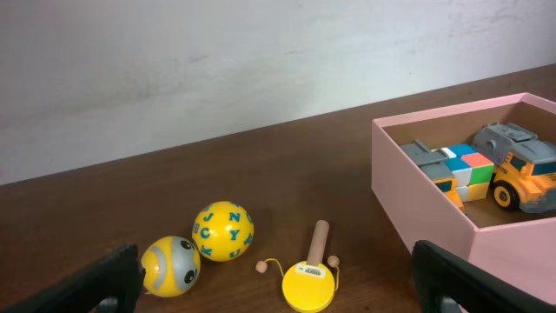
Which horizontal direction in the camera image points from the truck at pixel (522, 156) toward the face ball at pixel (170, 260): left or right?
left
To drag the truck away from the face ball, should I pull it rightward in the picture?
yes
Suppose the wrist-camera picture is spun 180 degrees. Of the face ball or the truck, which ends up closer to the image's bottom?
the truck
